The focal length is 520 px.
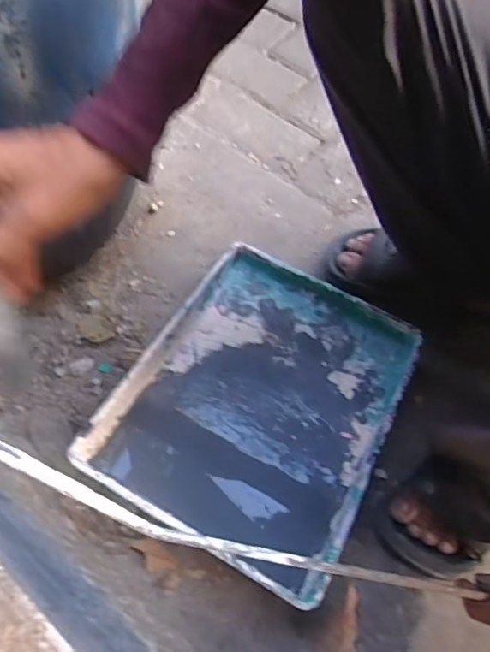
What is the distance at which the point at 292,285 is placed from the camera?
2.295 ft

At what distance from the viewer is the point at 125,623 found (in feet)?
1.414

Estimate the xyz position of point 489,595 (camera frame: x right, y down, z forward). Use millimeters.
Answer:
(164, 181, 347)

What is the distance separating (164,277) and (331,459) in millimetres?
337

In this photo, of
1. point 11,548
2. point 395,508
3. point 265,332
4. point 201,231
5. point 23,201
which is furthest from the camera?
point 201,231

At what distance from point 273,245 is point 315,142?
8.82 inches

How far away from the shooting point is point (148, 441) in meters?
0.588

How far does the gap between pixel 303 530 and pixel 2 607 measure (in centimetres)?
30.6

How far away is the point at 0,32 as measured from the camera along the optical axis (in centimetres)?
38.4

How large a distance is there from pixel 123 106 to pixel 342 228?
0.508m

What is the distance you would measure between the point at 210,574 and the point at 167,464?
0.125 metres

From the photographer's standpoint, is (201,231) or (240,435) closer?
(240,435)

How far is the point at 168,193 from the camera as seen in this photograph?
0.784m

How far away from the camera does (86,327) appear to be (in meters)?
0.676

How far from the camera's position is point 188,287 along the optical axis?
2.377ft

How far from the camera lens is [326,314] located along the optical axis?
68.1 cm

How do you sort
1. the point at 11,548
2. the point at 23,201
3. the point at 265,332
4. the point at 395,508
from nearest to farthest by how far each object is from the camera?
the point at 23,201
the point at 11,548
the point at 395,508
the point at 265,332

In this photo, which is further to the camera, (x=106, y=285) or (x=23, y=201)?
(x=106, y=285)

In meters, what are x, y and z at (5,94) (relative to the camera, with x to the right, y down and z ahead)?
(-0.196, -0.190, 0.423)

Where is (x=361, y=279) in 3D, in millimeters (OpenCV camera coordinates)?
(156, -62, 686)

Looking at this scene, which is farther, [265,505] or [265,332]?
[265,332]

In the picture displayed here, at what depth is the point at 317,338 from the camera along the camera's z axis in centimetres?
66.5

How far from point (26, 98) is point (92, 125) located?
0.547 ft
